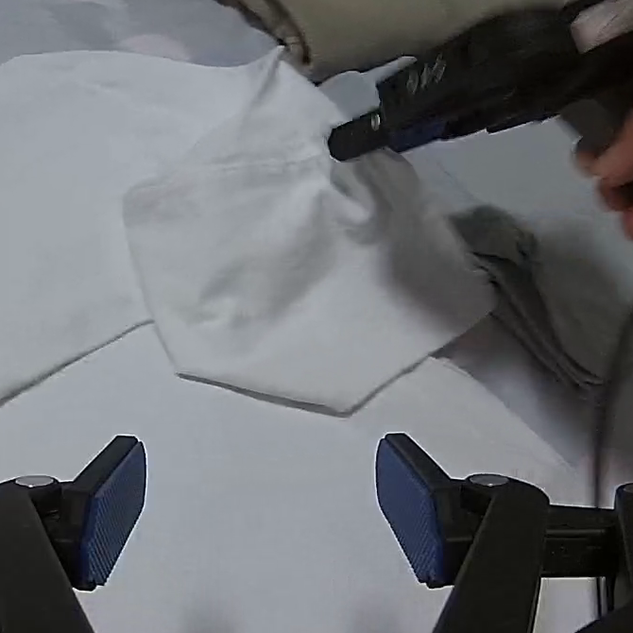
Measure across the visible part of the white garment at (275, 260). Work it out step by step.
Real span ≈ 16.1 cm
Edge pixels: (163, 339), (410, 166)
Span in pixels = √((410 − 163)² + (339 − 166)²) = 302 px
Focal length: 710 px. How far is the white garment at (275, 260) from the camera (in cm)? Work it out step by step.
Distance = focal length × real span ÷ span in pixels = 710 × 16.1 ÷ 302 = 37.9 cm
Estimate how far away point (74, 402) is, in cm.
30.9
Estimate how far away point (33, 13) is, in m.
0.55
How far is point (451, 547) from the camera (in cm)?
9.9
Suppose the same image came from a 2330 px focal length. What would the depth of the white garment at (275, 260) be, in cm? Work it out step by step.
Distance = focal length × real span ÷ span in pixels = 2330 × 16.1 ÷ 302 = 124.2 cm
